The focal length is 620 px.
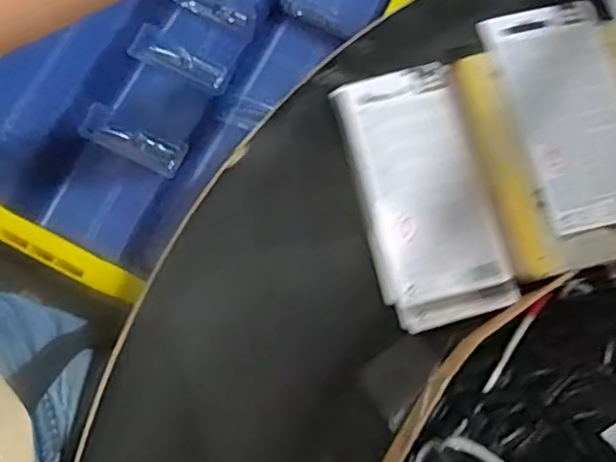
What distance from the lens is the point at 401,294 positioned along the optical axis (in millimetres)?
432

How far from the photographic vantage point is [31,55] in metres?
0.628

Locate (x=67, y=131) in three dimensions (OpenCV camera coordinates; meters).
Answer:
(-0.260, -0.107, 0.655)

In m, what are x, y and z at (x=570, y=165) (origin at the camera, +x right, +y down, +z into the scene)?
(0.181, -0.045, 0.441)

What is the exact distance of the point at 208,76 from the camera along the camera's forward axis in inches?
27.55

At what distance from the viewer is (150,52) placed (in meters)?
0.700

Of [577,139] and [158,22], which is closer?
[577,139]

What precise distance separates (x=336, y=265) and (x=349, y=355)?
6.5cm

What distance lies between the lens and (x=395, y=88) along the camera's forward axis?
0.466 meters

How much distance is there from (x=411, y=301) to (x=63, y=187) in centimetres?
41.2

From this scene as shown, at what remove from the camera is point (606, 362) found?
0.451m

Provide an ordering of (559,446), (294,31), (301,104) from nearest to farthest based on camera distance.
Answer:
(559,446), (301,104), (294,31)

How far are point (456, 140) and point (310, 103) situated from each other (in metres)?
0.112

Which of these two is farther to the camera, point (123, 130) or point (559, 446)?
point (123, 130)

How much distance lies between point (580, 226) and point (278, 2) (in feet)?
1.404

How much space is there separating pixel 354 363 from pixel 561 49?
10.69 inches

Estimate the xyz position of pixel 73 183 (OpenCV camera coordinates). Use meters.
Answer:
(-0.254, -0.052, 0.656)

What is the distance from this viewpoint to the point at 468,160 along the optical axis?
45.2 cm

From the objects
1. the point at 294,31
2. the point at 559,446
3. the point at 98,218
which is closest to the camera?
the point at 559,446

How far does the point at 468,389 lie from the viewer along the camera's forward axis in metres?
0.430

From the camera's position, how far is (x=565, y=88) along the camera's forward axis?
17.85 inches

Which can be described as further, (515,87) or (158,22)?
(158,22)

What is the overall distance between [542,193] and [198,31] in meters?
0.458
